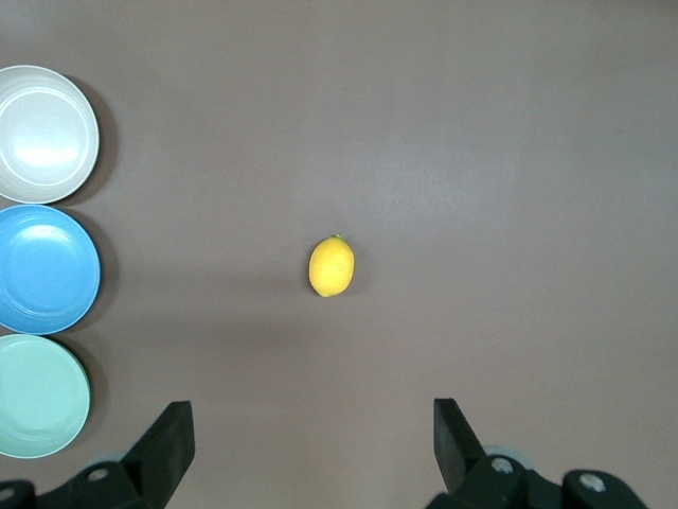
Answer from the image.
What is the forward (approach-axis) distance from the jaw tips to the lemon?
41.3 cm
